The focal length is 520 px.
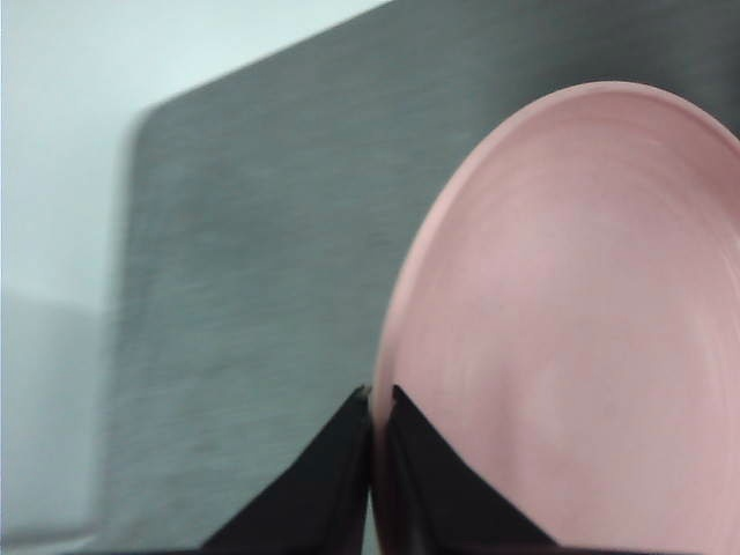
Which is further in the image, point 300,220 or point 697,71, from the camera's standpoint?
point 300,220

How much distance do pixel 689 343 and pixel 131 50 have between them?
0.685 meters

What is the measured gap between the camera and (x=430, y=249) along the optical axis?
0.124 metres

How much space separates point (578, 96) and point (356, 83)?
0.483m

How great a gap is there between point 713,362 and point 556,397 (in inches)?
2.98

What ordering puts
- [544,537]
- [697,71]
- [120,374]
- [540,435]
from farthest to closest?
[120,374], [697,71], [540,435], [544,537]

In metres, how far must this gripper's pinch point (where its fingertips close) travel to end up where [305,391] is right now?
0.404

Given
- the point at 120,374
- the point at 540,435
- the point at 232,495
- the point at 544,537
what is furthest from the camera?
the point at 120,374

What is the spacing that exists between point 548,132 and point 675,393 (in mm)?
98

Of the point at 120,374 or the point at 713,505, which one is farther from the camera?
the point at 120,374

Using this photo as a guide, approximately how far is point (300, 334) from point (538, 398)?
1.323 feet

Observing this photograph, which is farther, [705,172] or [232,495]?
[232,495]

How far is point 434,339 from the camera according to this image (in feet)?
0.442

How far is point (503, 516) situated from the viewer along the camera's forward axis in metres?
0.073

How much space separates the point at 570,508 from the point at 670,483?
4.2 centimetres

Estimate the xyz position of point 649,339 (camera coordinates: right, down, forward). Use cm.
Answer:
(8.9, 2.0, 17.4)

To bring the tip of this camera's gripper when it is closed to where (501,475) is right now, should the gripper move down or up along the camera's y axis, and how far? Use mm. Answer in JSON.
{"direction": "down", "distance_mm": 24}

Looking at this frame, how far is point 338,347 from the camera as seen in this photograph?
0.512 meters

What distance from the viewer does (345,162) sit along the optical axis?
571mm

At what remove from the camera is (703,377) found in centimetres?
18.4

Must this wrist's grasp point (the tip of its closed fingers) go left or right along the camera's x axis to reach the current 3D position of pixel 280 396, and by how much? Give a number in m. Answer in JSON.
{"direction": "left", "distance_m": 0.099}

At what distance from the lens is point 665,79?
0.458 meters

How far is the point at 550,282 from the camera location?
157 millimetres

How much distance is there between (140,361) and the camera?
23.94 inches

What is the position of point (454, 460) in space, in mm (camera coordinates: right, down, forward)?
(13, 30, 88)

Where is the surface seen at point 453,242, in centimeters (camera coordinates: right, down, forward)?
(2.0, -1.0, 14.1)

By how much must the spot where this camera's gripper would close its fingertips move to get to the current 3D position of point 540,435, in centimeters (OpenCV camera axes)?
(4.5, 1.5, 2.7)
